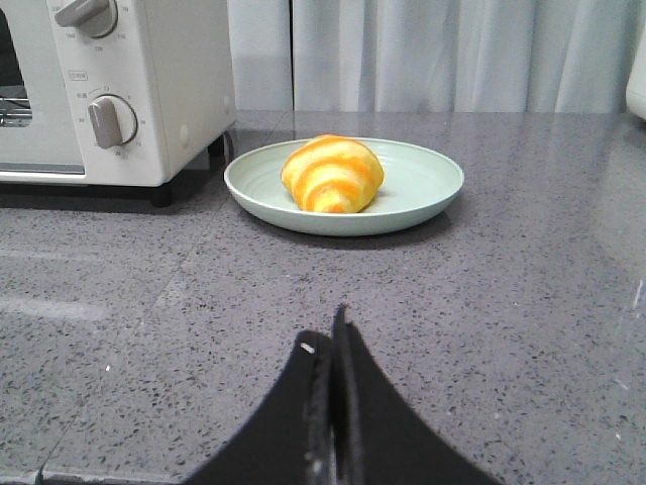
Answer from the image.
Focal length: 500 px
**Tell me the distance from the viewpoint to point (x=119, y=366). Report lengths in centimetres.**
It's about 24.1 centimetres away.

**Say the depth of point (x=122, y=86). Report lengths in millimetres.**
Roughly 349 millimetres.

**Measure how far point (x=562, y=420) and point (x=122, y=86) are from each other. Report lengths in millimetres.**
Close to 330 millimetres.

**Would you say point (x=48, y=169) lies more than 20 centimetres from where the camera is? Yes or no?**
Yes

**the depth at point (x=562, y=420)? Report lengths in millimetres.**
I'd estimate 208 millimetres.

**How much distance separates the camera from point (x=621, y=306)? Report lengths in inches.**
Looks like 11.1 inches.

